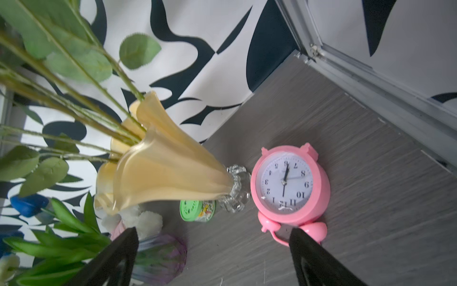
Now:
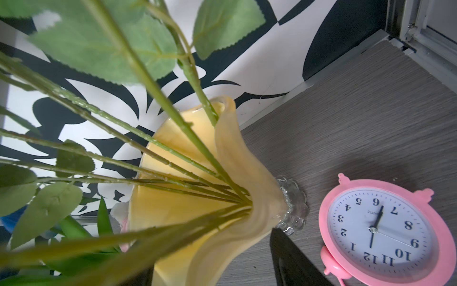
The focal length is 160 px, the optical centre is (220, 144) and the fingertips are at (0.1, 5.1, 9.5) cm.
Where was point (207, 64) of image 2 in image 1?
[172, 86]
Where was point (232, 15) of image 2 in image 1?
[146, 47]
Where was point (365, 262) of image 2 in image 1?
[280, 208]
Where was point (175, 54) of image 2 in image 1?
[110, 66]
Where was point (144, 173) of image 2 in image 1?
[113, 154]
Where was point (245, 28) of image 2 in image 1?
[153, 53]
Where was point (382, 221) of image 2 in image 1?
[288, 175]
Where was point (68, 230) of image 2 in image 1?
[59, 212]
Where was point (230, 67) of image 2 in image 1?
[190, 87]
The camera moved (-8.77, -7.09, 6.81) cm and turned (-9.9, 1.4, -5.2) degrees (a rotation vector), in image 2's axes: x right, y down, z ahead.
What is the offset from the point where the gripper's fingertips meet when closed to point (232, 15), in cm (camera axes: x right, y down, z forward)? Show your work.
Same point in image 1: (146, 47)
Lens distortion: small
With the camera's turn undone = (146, 47) rotated by (9.9, -1.4, 5.2) degrees = (142, -5)
Disparity in x = 142 − 232 = -90 px
Pixels from centre = 142 − 220 = -78 px
Depth = (focal length × move right − pixels from centre × move ahead) ÷ disparity = (160 × (-8.77) − (-78) × 6.81) ÷ (-90) = (-1403.2 − (-531.18)) ÷ (-90) = -872.02 ÷ (-90) = 9.7 cm
Right of the camera ≈ 0.8 cm
Down from the camera ≈ -7.3 cm
Offset = (right, down, depth) − fingertips = (0.8, -7.3, 9.7) − (0.1, 5.1, 9.5) = (0.7, -12.4, 0.2) cm
Between the fingers? no
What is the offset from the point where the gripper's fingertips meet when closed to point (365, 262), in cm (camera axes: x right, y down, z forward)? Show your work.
Same point in image 1: (280, 208)
Lens distortion: small
With the camera's turn undone = (280, 208) rotated by (9.9, -1.4, 5.2) degrees = (268, 182)
Disparity in x = 268 − 365 = -97 px
Pixels from centre = 268 − 220 = 48 px
Depth = (focal length × move right − pixels from centre × move ahead) ÷ disparity = (160 × (-8.77) − 48 × 6.81) ÷ (-97) = (-1403.2 − 326.88) ÷ (-97) = -1730.08 ÷ (-97) = 17.8 cm
Right of the camera ≈ 16.2 cm
Down from the camera ≈ 12.2 cm
Offset = (right, down, depth) − fingertips = (16.2, 12.2, 17.8) − (0.1, 5.1, 9.5) = (16.1, 7.1, 8.3) cm
Between the fingers? no
